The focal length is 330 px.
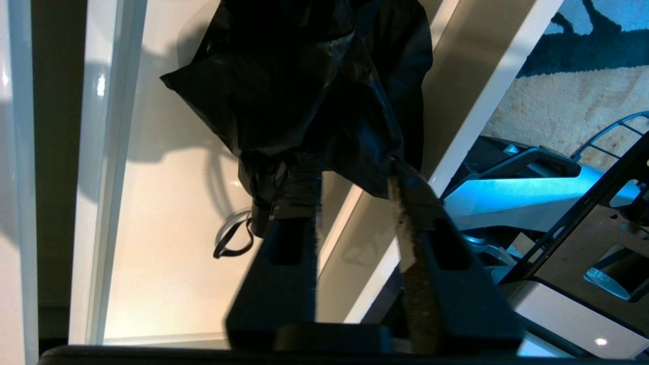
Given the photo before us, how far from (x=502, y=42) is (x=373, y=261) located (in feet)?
0.582

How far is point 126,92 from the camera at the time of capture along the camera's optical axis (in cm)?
22.8

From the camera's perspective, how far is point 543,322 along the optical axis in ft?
1.191

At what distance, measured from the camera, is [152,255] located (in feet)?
1.028

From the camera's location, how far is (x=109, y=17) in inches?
6.11

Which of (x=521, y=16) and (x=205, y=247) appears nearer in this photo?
(x=521, y=16)

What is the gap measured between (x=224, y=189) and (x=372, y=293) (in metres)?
0.160

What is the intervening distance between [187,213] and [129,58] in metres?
0.139

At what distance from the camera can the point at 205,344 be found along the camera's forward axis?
418 millimetres

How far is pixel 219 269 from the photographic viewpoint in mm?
352

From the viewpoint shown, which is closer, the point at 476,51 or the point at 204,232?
the point at 476,51

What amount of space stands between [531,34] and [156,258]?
1.148ft

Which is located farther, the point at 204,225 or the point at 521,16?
the point at 204,225

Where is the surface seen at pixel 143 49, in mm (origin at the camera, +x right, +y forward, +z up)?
(-122, 216, 89)

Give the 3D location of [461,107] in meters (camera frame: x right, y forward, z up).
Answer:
(0.087, 0.207, 0.048)

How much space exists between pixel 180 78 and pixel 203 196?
0.414 feet

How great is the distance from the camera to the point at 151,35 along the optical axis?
21.3 cm

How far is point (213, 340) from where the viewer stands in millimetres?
420

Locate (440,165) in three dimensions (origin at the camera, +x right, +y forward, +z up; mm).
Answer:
(78, 220, 12)

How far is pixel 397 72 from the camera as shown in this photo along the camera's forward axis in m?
0.207

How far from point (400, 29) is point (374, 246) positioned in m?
0.161
